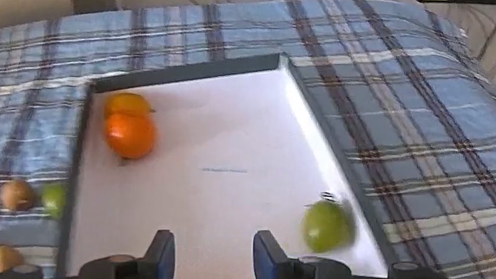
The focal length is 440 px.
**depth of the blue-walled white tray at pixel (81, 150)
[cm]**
30.7 centimetres.

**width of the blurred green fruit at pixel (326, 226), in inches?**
1.1 inches.

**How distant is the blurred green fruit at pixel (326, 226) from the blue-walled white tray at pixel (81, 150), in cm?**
17.8 centimetres.

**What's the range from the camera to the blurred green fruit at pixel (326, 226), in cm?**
24.1 centimetres.

